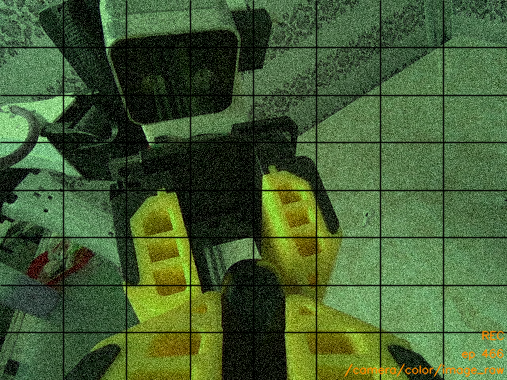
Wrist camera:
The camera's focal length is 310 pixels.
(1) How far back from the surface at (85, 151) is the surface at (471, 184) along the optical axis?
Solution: approximately 0.232 m
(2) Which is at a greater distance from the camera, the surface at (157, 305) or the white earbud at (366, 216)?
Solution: the white earbud at (366, 216)
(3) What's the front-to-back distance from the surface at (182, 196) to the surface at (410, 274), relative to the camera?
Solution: approximately 0.272 m
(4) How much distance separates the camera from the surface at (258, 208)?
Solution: approximately 0.154 m
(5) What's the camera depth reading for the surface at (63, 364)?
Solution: approximately 0.620 m
